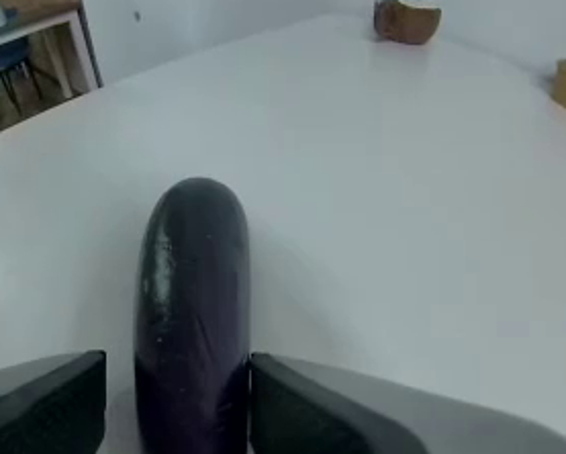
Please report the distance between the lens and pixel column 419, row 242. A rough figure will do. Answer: 172 mm.
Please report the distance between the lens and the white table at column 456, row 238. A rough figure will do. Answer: 177 mm.
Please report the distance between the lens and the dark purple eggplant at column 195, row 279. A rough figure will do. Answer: 104 mm.
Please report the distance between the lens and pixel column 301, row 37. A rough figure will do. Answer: 430 mm.
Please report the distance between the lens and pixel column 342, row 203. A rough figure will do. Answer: 186 mm.
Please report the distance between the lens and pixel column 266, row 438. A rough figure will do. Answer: 91 mm.
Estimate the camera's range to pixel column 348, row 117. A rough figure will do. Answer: About 261 mm from the camera.
